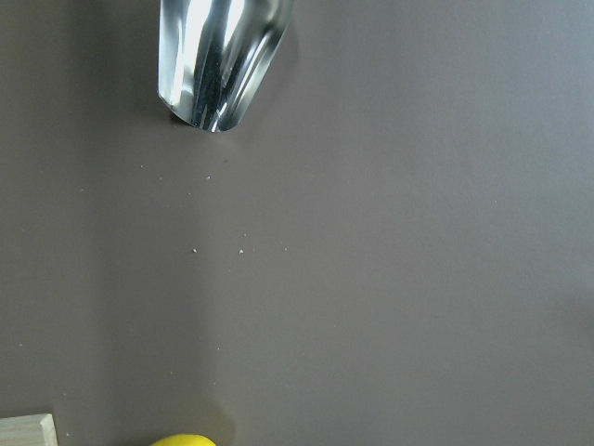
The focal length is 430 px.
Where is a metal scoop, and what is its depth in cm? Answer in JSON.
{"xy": [217, 44], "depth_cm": 32.9}
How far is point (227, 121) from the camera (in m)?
0.340
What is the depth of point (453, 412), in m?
0.380
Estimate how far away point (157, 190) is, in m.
0.360
